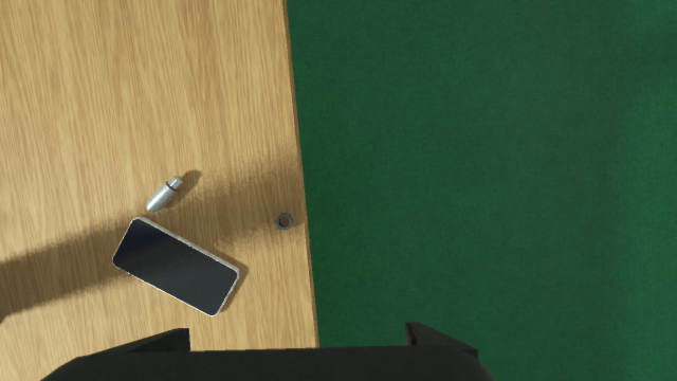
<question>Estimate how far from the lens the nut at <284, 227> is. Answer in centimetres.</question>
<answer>38 centimetres</answer>
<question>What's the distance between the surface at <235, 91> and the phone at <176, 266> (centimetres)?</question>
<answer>22 centimetres</answer>
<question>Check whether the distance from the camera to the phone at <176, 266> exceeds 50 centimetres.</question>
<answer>No</answer>
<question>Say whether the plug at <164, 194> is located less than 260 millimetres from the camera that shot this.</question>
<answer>No</answer>
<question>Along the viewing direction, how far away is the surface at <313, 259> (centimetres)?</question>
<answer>106 centimetres</answer>
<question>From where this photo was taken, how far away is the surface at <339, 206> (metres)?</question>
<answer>1.05 metres</answer>
